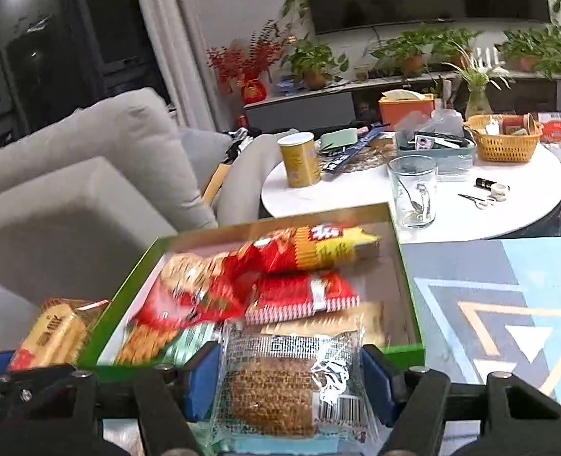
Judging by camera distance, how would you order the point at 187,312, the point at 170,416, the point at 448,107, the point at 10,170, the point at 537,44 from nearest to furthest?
the point at 170,416
the point at 187,312
the point at 10,170
the point at 448,107
the point at 537,44

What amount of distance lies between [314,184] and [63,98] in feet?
4.40

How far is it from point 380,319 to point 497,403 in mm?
224

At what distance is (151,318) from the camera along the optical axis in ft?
1.12

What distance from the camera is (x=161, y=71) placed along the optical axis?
2.08 m

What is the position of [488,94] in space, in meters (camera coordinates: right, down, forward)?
(1.235, -0.835, 1.911)

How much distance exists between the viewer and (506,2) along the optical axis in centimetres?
172.8

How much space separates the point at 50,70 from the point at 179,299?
5.324ft

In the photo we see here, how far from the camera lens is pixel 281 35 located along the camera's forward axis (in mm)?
2184

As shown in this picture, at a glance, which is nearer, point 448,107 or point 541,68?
point 448,107

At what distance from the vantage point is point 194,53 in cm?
219.8

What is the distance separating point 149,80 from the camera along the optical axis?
2096 mm

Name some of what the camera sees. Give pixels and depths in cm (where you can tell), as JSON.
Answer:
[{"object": "clear-wrapped brown cake packet", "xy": [281, 385]}, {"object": "white round table", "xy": [513, 198], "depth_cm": 63.7}, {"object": "glass mug", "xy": [412, 193]}, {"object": "green box", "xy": [404, 291]}, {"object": "blue patterned cloth", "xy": [513, 329], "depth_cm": 26.9}, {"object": "yellow snack pack", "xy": [52, 337], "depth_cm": 16.3}]

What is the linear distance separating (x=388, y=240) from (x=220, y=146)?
1.728 feet

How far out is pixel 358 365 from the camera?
12.0 cm

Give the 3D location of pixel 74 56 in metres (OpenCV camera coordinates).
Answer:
(-1.024, -0.879, 1.529)

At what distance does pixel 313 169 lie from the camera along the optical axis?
2.931ft

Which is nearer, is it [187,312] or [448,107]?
[187,312]
